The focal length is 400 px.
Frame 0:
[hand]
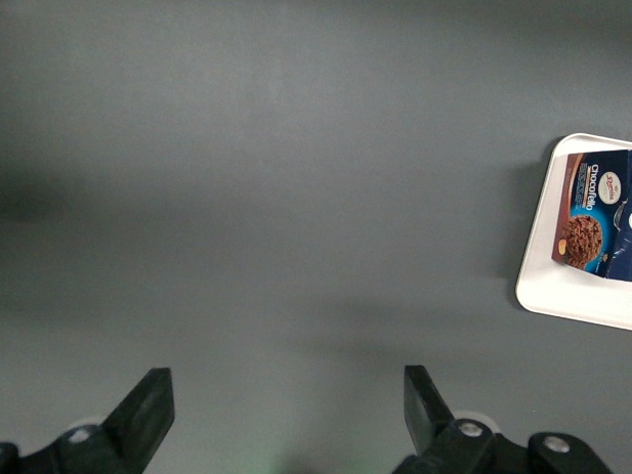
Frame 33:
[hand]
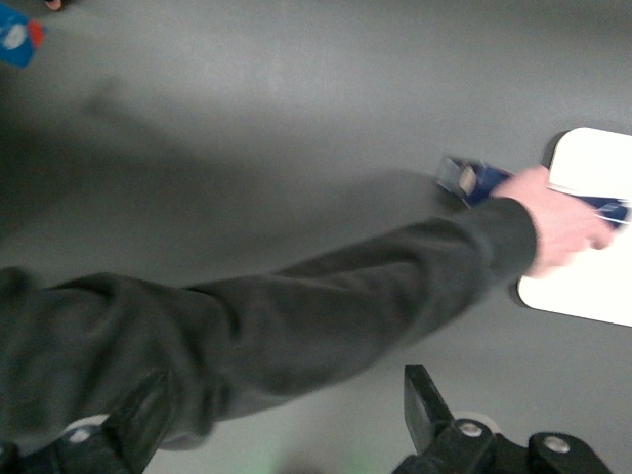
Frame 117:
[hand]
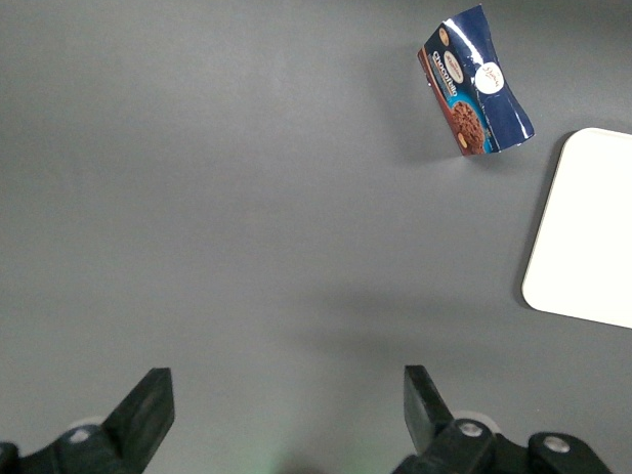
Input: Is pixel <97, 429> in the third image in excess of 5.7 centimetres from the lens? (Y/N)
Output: Y.
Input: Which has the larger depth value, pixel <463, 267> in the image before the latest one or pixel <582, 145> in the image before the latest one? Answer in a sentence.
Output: That would be pixel <582, 145> in the image before the latest one.
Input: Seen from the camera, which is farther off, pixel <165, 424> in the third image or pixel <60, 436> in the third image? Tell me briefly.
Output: pixel <165, 424> in the third image
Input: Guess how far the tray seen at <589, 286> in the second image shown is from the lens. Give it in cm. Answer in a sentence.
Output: The depth is 56.1 centimetres.
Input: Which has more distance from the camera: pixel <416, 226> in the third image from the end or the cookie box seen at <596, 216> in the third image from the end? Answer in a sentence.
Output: The farther one is pixel <416, 226> in the third image from the end.
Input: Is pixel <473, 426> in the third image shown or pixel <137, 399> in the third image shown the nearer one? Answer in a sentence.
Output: That would be pixel <473, 426> in the third image shown.
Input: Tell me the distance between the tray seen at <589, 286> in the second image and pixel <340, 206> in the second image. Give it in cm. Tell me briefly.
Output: 37.2 centimetres
